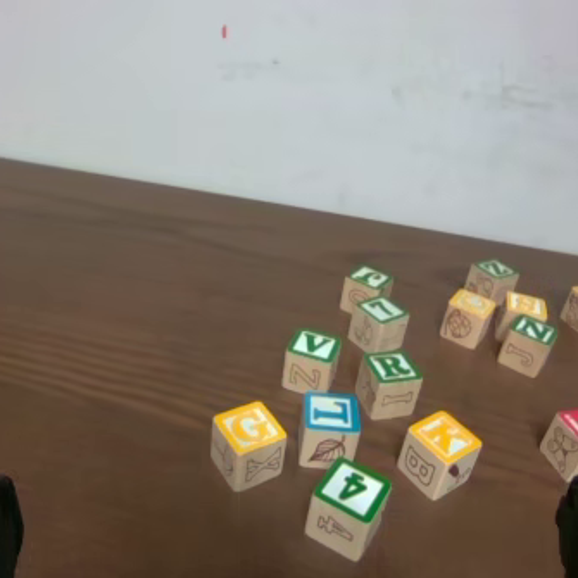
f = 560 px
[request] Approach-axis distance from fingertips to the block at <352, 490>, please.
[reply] 13.4 cm
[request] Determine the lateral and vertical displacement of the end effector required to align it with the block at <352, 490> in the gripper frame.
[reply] 3.3 cm to the right, 12.4 cm down
